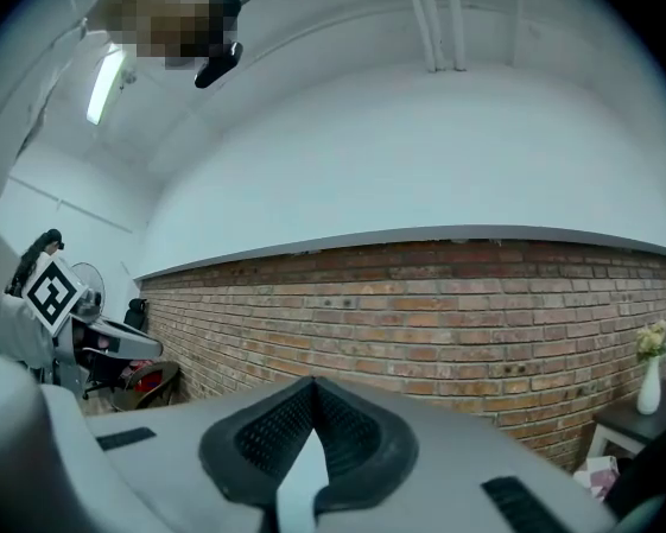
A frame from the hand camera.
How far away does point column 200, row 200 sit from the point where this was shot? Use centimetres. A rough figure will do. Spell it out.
one hundred twenty-five centimetres
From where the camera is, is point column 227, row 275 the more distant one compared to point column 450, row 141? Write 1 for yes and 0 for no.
1
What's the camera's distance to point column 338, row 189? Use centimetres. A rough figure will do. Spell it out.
seventy-three centimetres
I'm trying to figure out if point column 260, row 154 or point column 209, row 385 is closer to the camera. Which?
point column 209, row 385
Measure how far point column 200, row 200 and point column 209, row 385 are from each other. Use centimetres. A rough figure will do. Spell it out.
one hundred forty-two centimetres
